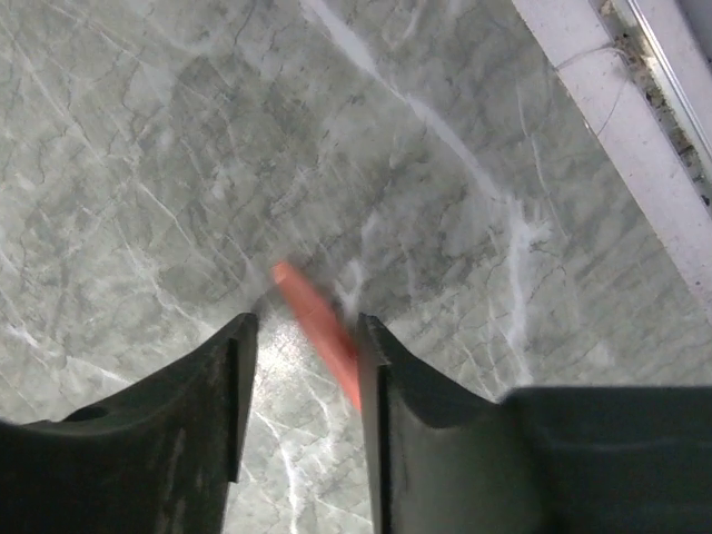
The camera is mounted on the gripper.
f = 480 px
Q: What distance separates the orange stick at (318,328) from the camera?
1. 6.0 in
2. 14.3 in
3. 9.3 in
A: 1
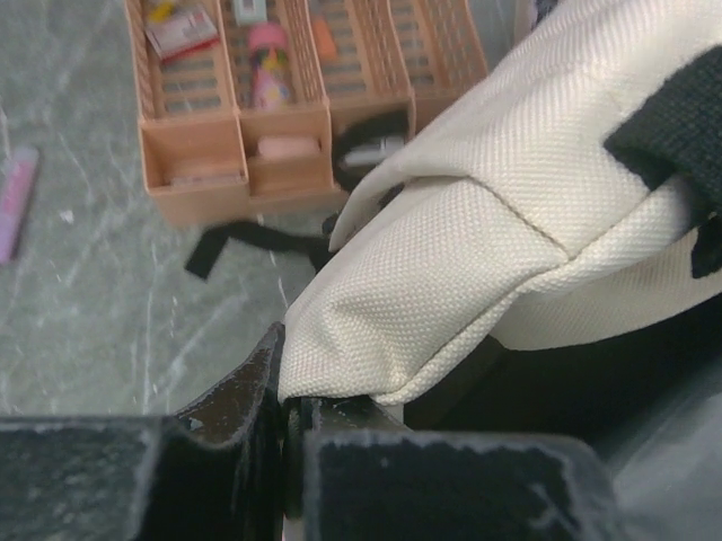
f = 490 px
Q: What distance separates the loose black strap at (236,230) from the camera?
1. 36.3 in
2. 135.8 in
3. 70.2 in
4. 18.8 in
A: 4
